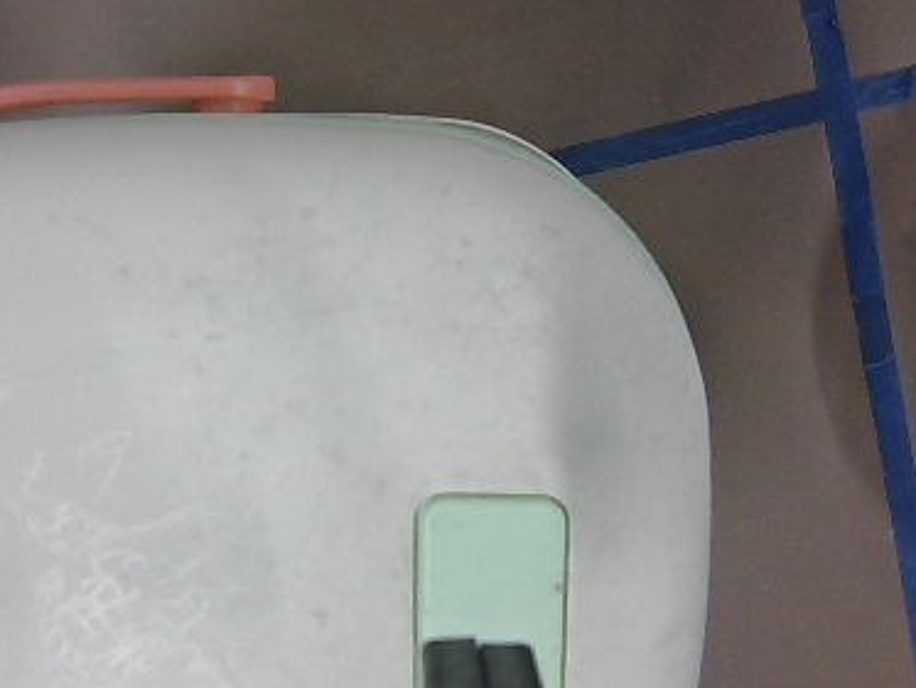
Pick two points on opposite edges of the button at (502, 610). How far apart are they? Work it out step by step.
True size ≈ 2.6 cm
Endpoints: (413, 610), (566, 610)
Size in the image = 566 - 413 = 153 px
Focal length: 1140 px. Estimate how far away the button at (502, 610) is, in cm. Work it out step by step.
Distance from the camera = focal length · true size / size in the image = 1140 · 2.6 / 153 = 19.4 cm
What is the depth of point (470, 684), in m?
0.14
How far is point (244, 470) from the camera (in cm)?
19.2
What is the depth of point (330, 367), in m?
0.19
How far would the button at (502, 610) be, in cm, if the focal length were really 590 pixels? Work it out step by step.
Distance from the camera = focal length · true size / size in the image = 590 · 2.6 / 153 = 10.0 cm
